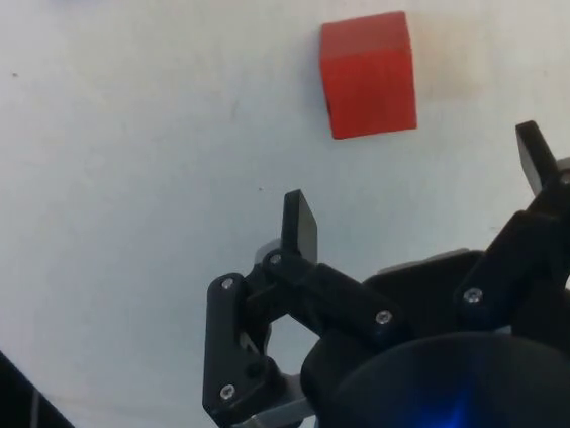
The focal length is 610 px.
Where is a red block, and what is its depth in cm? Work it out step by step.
Location: (365, 53)
Opposite edges: (323, 81), (413, 69)
Size in the image = √((413 - 323)² + (81 - 69)²) = 91 px
True size ≈ 4.8 cm
Distance from the camera = focal length · true size / size in the image = 610 · 4.8 / 91 = 32.2 cm
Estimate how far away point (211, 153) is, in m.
0.420
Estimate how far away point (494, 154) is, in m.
0.416
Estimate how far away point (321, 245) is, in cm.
47.3
